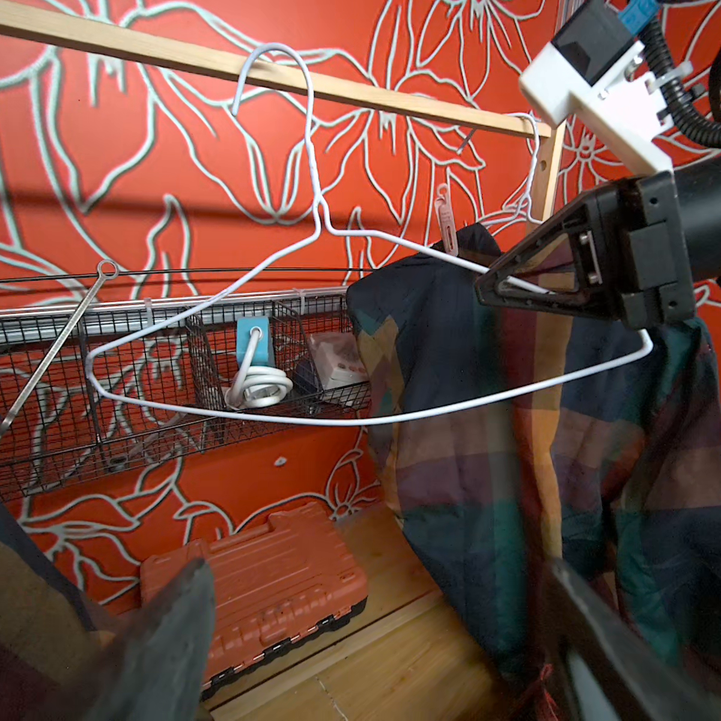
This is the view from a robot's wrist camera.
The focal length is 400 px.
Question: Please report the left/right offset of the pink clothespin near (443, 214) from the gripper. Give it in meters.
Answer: 0.063 m to the right

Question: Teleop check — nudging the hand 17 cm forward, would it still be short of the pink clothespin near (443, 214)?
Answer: yes

